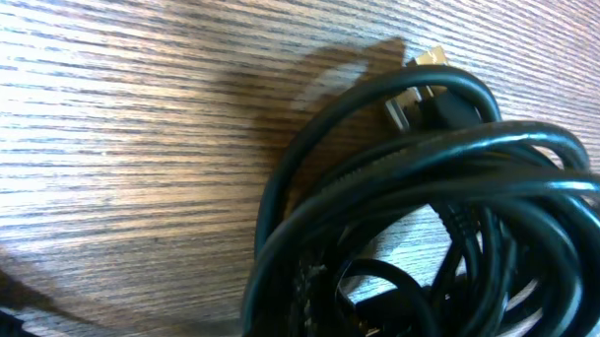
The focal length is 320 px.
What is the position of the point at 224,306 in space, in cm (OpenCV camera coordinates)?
(-2.5, 4.5, 10.4)

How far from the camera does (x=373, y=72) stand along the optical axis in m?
0.098

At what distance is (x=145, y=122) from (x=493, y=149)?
0.259 feet

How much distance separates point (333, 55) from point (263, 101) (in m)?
0.024

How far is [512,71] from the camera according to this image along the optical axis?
0.410 feet

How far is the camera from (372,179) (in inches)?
2.75

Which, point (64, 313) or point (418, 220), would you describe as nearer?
point (64, 313)

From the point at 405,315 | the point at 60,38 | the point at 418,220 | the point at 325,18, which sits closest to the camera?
the point at 60,38

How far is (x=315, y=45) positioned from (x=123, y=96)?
1.94 inches

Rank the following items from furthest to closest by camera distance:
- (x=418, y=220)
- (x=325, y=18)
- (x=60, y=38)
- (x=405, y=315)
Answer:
(x=418, y=220) → (x=405, y=315) → (x=325, y=18) → (x=60, y=38)

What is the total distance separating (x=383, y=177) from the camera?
0.069 metres

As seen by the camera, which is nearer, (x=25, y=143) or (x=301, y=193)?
(x=25, y=143)

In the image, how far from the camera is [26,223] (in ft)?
0.237

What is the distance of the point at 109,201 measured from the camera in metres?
0.078

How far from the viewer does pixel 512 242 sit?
91 mm

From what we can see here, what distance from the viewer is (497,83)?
0.123m

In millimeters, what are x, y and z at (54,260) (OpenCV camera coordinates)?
(-59, 22, 77)

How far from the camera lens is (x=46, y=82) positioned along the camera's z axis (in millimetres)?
65

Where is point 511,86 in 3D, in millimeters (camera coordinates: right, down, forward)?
(87, -34, 128)

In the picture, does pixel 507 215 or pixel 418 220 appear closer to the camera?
pixel 507 215

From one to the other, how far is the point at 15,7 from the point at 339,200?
0.236ft

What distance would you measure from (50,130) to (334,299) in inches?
2.84

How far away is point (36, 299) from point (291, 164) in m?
0.071
